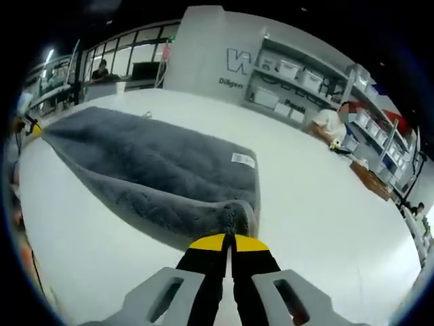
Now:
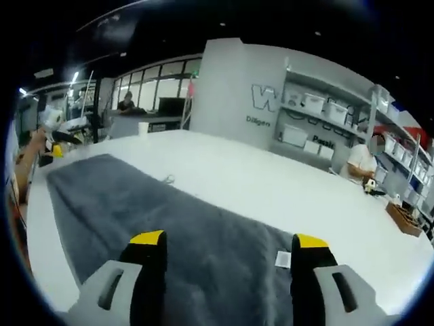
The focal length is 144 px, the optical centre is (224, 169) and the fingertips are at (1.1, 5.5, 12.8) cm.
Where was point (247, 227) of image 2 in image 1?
[209, 139]
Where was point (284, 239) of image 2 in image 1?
[238, 148]
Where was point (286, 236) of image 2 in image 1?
[241, 147]
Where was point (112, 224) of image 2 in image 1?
[107, 136]
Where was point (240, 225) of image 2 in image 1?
[203, 138]
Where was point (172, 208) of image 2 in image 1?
[151, 128]
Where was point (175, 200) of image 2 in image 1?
[153, 125]
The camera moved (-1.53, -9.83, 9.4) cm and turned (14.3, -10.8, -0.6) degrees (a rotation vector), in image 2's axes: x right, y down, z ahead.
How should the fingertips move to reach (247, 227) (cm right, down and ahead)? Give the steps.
In image 1: (209, 139)
Lens distortion: too large to triangulate
Depth by eye ≈ 25.8 cm
Right of the camera ≈ 4.4 cm
Down from the camera ≈ 11.3 cm
Offset = (right, down, depth) - fingertips = (4.4, 11.3, 25.8) - (1.1, 5.5, 12.8) = (3.3, 5.8, 13.0) cm
Is that point where the fingertips would close? no
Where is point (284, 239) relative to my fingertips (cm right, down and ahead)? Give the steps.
In image 1: (238, 148)
Lens distortion: too large to triangulate
Depth by eye ≈ 23.7 cm
Right of the camera ≈ 11.5 cm
Down from the camera ≈ 13.6 cm
Offset = (right, down, depth) - fingertips = (11.5, 13.6, 23.7) - (1.1, 5.5, 12.8) = (10.4, 8.1, 10.9) cm
Is that point where the fingertips would close? no
